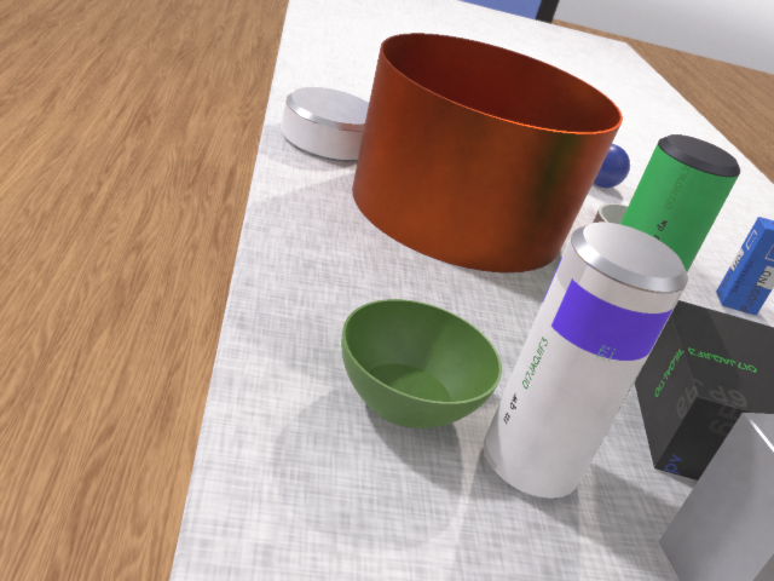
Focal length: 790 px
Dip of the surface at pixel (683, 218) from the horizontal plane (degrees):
90
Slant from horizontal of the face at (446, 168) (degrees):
87
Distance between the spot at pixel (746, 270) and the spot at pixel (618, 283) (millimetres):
335
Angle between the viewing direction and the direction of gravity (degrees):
58
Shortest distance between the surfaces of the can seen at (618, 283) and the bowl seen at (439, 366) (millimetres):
5
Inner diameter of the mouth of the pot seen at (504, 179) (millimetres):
183
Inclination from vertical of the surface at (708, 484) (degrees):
0
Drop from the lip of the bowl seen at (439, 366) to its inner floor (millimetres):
32
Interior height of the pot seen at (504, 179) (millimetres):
111
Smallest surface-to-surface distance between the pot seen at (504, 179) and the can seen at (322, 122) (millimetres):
8
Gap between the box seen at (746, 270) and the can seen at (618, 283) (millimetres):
267
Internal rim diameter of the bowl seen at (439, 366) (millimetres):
83
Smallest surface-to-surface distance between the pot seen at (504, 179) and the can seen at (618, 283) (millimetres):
161
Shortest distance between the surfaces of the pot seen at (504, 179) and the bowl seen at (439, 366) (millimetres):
120
